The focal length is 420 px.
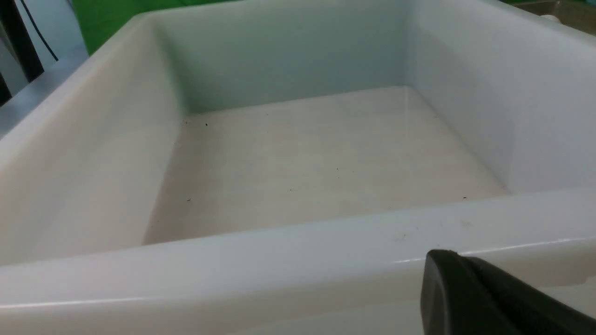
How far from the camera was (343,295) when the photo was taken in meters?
0.139

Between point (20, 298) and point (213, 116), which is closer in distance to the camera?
point (20, 298)

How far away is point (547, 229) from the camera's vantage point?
0.465 feet

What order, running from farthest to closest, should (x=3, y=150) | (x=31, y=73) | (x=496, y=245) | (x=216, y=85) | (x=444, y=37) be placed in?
(x=31, y=73) → (x=216, y=85) → (x=444, y=37) → (x=3, y=150) → (x=496, y=245)

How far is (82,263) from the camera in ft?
0.507

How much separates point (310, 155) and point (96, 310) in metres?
0.350

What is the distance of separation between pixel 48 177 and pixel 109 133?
0.099 meters

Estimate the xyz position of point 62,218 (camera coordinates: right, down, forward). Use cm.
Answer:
(-15.2, 3.0, 27.1)

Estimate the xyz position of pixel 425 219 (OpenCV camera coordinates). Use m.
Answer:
(0.045, 0.017, 0.152)

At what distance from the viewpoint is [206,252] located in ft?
0.496

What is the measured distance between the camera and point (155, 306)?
5.44 inches

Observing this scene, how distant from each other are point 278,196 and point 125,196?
13.9 centimetres

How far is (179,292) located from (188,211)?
0.279 m

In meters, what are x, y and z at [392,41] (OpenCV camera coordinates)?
(0.128, -0.181, 0.581)

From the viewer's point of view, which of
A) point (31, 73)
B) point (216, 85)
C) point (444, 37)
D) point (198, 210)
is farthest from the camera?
point (31, 73)

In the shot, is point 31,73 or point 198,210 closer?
point 198,210

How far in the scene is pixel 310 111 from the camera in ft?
1.869

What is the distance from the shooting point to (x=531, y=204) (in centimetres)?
15.3

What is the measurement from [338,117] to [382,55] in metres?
0.123

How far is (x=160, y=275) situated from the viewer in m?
0.145

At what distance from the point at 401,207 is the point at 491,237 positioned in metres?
0.242

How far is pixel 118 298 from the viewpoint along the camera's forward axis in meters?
0.139

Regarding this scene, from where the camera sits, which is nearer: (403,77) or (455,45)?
(455,45)
